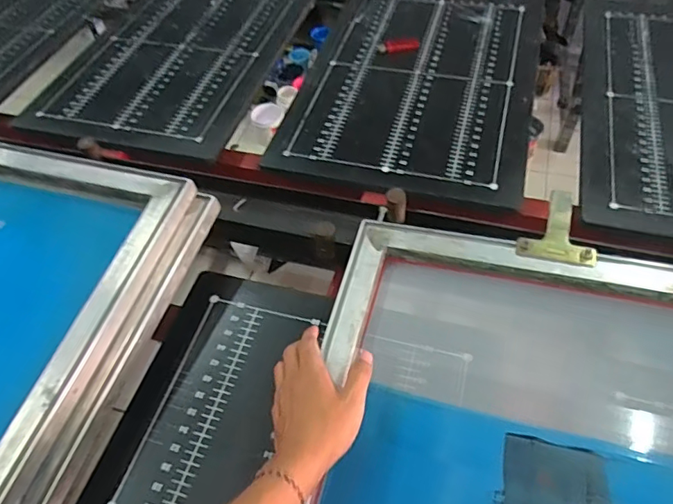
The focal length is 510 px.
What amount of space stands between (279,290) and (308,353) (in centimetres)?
16.5

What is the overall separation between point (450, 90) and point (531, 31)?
0.744 feet

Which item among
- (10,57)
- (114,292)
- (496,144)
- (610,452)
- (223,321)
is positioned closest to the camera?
(610,452)

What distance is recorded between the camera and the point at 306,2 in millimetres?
1041

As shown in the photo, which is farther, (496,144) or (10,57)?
(10,57)

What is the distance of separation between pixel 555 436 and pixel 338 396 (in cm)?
21.2

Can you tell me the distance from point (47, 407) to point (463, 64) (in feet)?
2.631

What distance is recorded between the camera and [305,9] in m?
1.036

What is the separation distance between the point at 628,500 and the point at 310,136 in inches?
24.22

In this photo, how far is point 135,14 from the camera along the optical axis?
1034 mm

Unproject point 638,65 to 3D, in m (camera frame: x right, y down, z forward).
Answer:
(0.509, -0.314, 0.857)

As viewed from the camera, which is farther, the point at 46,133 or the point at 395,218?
the point at 46,133

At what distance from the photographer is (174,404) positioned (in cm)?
57.3

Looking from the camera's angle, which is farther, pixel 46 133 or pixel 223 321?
pixel 46 133

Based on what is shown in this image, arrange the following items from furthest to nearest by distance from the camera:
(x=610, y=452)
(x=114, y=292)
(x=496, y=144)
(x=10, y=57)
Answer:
1. (x=10, y=57)
2. (x=496, y=144)
3. (x=114, y=292)
4. (x=610, y=452)

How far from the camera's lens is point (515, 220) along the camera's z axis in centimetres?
68.1

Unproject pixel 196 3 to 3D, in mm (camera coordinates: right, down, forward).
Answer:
(-290, -513, 1045)

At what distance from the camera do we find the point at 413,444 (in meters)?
0.495

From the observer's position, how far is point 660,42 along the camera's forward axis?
0.892m

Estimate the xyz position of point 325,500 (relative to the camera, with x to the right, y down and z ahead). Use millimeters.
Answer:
(-10, 234, 483)

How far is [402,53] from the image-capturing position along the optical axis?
3.001 ft

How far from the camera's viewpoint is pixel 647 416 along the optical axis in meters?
0.524

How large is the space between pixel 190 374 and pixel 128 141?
432mm
